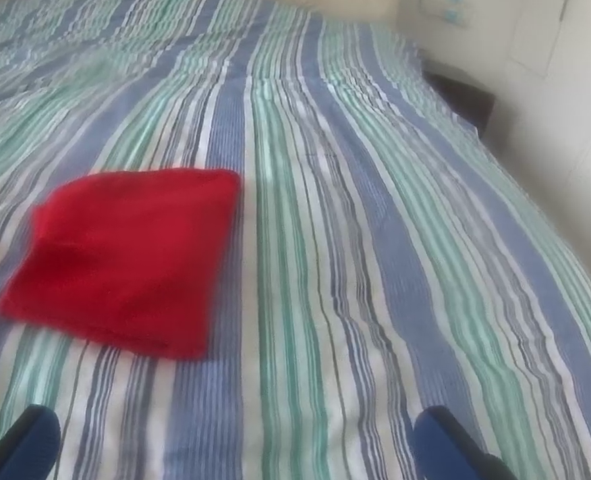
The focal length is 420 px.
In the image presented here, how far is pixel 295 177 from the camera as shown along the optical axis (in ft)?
1.776

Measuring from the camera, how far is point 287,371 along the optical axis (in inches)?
12.50

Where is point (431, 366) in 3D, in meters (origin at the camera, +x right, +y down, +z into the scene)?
(0.126, 0.110, 0.349)

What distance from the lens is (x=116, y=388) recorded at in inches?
10.56

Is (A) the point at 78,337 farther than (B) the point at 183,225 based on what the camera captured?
No

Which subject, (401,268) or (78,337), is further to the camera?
(401,268)

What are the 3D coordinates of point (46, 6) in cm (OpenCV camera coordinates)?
(-92.4, -96.9, 123.3)

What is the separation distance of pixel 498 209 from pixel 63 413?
24.11 inches

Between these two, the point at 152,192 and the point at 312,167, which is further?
the point at 312,167

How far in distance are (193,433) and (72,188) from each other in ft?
0.957

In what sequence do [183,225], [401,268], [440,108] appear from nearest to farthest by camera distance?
[183,225] < [401,268] < [440,108]

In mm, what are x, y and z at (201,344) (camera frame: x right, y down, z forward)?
(-72, 80, 306)

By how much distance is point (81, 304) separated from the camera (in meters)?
0.285

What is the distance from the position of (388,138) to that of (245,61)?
0.567 m

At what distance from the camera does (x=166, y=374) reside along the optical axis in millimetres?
290

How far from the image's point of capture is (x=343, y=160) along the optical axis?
24.18 inches

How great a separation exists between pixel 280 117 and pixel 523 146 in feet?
4.686

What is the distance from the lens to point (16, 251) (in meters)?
0.354

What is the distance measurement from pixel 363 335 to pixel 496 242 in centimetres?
28.0

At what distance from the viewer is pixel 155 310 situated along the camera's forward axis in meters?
0.301

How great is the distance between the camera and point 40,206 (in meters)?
0.399

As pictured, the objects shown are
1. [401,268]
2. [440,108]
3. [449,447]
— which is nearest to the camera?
[449,447]

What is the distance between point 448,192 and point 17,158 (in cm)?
63.6
